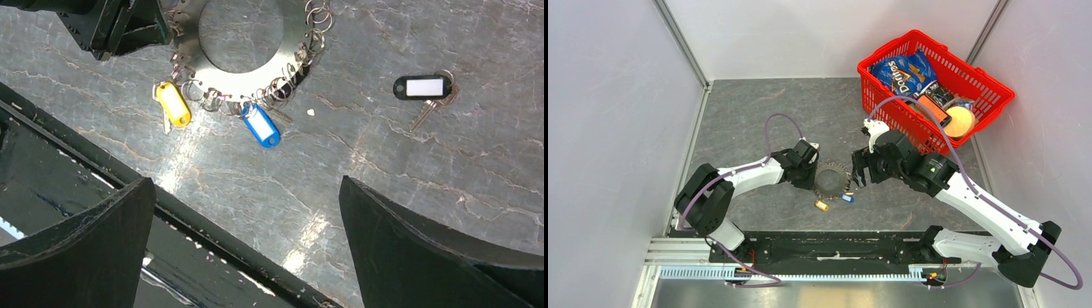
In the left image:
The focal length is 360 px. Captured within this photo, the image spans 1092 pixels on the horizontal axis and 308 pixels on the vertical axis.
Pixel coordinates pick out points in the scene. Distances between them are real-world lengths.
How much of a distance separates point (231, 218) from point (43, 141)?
23.6 cm

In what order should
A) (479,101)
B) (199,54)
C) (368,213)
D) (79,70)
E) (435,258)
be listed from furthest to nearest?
(79,70) → (199,54) → (479,101) → (368,213) → (435,258)

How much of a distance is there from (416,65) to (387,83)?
1.13 inches

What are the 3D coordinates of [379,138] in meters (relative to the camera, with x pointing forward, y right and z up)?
(0.338, 0.100, 0.014)

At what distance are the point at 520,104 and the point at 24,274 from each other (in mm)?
370

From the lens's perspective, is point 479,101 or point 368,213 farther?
point 479,101

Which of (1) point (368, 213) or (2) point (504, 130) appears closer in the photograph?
(1) point (368, 213)

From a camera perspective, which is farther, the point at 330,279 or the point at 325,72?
the point at 330,279

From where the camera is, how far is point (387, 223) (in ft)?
0.33

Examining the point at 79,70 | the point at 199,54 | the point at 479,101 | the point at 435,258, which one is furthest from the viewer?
the point at 79,70

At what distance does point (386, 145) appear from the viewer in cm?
33.8

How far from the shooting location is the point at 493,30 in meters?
0.31

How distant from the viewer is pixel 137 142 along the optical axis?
375mm

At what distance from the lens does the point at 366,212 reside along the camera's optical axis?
0.12m

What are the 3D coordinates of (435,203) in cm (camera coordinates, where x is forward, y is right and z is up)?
(33.8, 15.1, -4.6)

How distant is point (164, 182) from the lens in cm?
37.6

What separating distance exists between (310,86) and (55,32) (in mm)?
286

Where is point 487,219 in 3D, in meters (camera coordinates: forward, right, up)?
(0.333, 0.195, -0.060)

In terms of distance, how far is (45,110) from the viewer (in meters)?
0.39

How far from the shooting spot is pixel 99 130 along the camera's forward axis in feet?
1.25

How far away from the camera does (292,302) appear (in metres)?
0.37

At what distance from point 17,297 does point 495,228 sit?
0.37 m

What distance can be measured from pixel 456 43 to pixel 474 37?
0.049 ft
